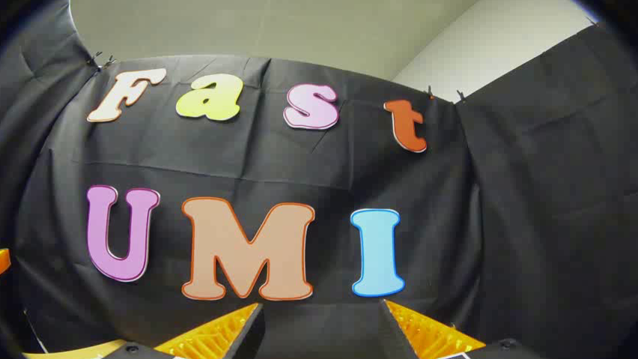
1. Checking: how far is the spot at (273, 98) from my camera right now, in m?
0.879 meters
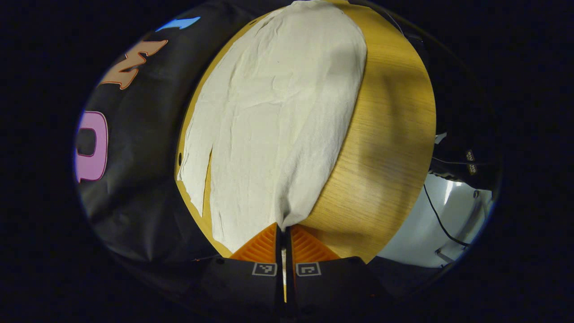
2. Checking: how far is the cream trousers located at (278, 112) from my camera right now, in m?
0.144 meters
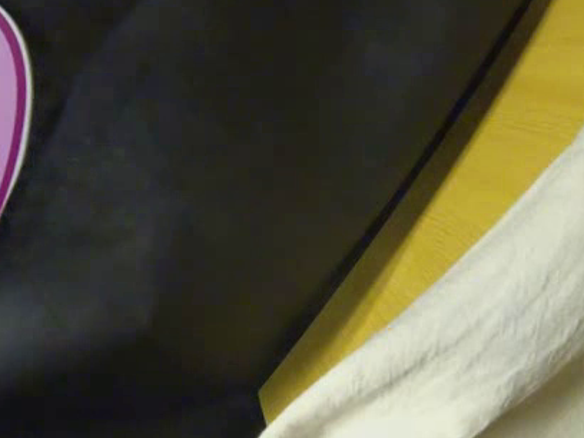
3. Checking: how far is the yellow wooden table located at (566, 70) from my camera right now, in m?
0.357 meters
